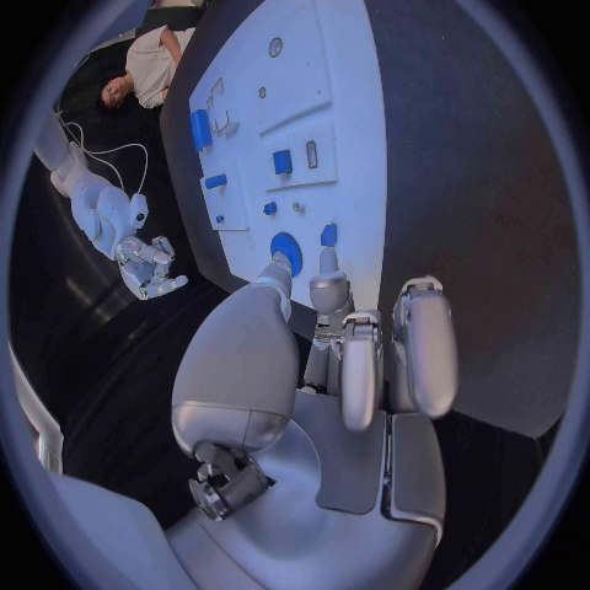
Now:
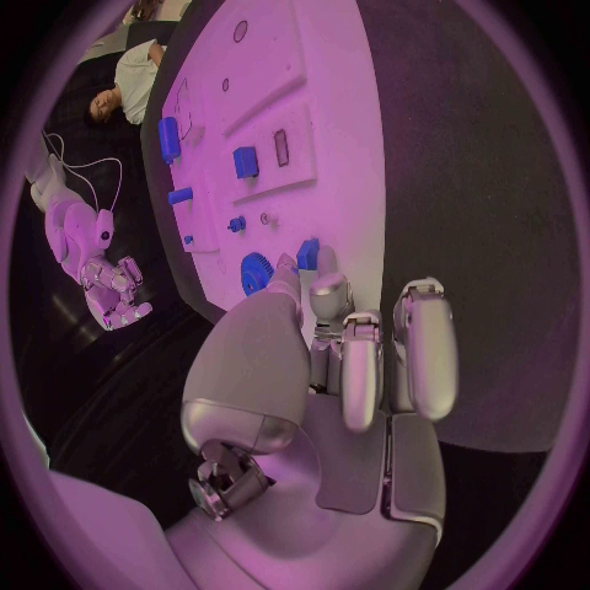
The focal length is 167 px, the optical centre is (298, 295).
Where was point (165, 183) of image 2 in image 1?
[191, 167]
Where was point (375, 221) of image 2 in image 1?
[379, 215]
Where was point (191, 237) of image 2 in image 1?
[222, 217]
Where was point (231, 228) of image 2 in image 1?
[266, 211]
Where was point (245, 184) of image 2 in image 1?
[279, 178]
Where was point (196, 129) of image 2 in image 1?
[231, 125]
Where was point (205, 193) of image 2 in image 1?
[239, 180]
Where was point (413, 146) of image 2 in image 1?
[408, 163]
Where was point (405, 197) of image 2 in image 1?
[401, 199]
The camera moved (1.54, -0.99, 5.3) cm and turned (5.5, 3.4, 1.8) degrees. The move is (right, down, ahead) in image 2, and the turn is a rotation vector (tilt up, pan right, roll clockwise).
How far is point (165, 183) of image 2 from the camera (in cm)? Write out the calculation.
Match in image 1: (191, 167)
Lens distortion: too large to triangulate
Depth ≈ 30.8 cm
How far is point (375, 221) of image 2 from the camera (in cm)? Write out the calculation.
Match in image 1: (379, 215)
Lens distortion: too large to triangulate
Depth ≈ 11.4 cm
